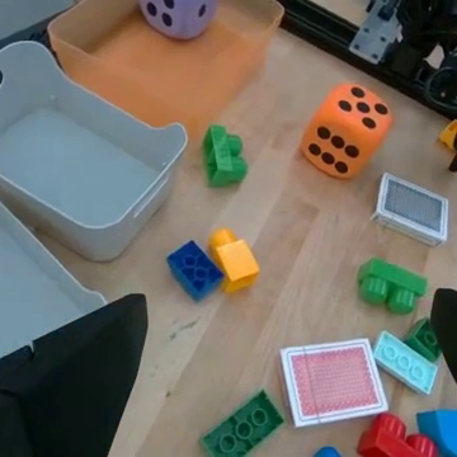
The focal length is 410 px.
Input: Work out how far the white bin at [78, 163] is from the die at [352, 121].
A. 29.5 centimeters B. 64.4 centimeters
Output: A
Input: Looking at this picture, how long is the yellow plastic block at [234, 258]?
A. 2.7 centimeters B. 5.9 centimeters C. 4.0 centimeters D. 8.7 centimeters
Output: B
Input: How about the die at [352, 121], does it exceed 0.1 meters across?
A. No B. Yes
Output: A
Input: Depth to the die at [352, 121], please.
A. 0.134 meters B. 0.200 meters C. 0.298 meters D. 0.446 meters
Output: D
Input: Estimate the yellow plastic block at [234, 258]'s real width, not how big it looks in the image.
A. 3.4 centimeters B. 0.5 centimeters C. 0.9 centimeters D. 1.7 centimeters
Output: A
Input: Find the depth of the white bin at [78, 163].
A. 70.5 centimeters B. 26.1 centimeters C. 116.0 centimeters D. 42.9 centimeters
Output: D
